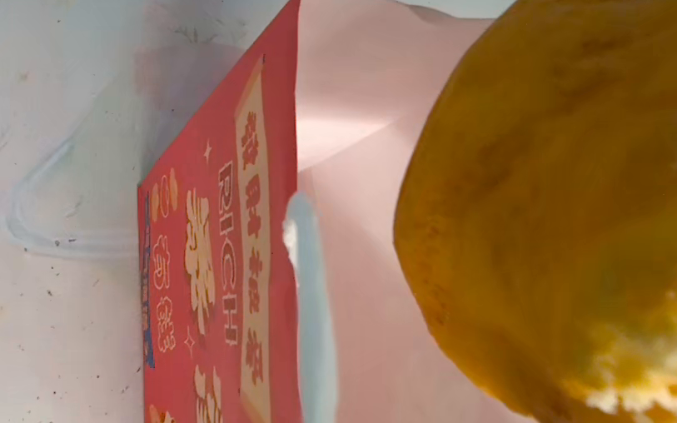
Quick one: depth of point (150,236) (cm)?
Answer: 35.6 cm
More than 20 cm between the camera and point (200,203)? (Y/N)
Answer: Y
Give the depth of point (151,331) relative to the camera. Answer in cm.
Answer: 35.2 cm
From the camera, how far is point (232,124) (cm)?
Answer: 22.2 cm
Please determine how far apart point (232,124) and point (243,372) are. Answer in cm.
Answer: 8.8 cm
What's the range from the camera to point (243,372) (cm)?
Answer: 19.9 cm
